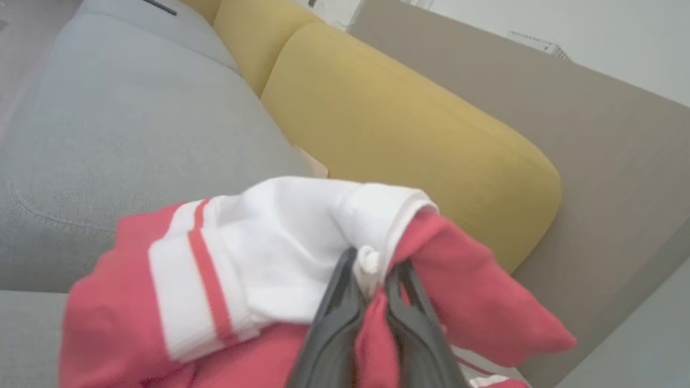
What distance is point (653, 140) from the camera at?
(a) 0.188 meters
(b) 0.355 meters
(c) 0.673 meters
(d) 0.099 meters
(c) 0.673 meters
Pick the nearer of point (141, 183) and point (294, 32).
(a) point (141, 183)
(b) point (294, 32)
(a) point (141, 183)
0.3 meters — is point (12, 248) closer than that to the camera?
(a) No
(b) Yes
(a) No
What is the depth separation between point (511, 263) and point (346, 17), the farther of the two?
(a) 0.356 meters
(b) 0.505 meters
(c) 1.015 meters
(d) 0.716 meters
(c) 1.015 meters
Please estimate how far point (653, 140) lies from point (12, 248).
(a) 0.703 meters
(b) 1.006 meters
(b) 1.006 meters
